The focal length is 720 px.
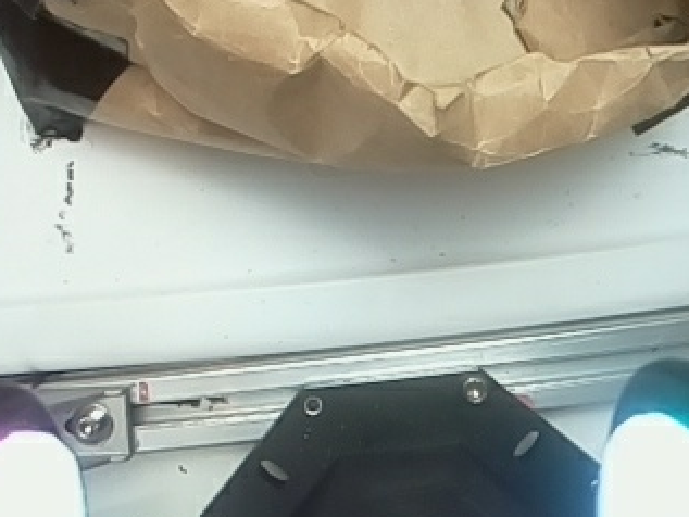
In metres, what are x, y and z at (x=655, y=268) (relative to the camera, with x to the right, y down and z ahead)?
(0.123, 0.004, 0.288)

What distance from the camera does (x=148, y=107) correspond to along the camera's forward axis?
0.806 feet

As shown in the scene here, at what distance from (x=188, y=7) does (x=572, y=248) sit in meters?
0.182

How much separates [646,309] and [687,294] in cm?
1.8

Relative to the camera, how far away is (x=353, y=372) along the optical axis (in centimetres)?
29.0

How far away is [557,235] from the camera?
28.7 cm

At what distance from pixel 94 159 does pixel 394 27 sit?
133mm

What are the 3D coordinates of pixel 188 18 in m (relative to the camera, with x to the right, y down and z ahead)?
(-0.040, -0.061, 0.176)

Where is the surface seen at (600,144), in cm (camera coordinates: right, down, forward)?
(10.3, -4.5, 28.5)

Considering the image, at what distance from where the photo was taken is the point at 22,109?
280 mm

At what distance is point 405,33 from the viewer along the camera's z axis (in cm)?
28.3

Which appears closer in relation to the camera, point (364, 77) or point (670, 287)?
point (364, 77)

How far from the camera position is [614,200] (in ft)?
0.941

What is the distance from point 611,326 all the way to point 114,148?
21.1 centimetres

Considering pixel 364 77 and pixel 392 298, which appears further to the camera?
pixel 392 298

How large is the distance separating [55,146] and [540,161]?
19.5 cm

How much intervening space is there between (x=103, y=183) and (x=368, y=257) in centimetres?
11.1

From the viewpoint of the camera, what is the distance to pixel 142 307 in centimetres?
28.7

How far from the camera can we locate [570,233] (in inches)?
11.31

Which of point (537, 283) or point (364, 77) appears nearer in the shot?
point (364, 77)

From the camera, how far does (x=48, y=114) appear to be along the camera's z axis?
10.81 inches
